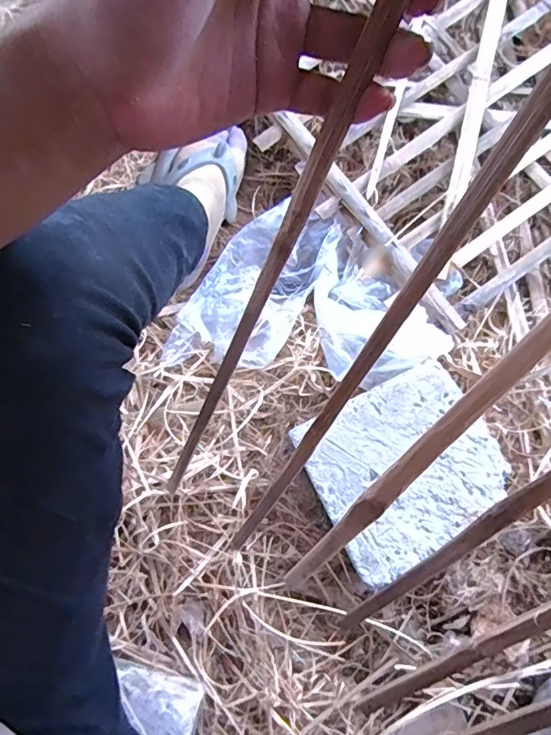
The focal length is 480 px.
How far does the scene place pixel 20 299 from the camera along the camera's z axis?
9.25 inches

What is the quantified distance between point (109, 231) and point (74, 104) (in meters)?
0.171

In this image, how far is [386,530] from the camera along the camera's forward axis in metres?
0.535

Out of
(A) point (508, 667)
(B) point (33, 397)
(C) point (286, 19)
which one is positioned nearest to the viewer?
(C) point (286, 19)

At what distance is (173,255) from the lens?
18.34 inches

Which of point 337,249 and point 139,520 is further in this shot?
point 337,249

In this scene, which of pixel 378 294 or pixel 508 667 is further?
pixel 378 294

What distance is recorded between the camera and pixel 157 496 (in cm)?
59.7

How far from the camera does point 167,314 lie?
2.221 ft

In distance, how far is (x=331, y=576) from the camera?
58.8cm

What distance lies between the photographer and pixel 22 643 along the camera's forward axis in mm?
330

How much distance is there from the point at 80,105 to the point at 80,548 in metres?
0.282

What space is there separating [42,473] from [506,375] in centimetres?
25.4

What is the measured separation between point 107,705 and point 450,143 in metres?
0.798

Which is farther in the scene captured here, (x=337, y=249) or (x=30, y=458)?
(x=337, y=249)

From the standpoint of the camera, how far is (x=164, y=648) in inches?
22.39

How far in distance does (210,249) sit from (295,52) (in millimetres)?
523

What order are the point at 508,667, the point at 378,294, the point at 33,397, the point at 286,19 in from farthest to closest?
the point at 378,294, the point at 508,667, the point at 33,397, the point at 286,19

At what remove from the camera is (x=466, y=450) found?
54.7cm

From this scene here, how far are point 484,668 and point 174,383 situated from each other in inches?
19.02

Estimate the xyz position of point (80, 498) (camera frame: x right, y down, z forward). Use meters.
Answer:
(-0.126, 0.084, 0.310)

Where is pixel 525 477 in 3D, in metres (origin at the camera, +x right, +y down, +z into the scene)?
(0.302, 0.132, 0.580)

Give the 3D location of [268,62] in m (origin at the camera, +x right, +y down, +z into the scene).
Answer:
(-0.003, -0.128, 0.202)
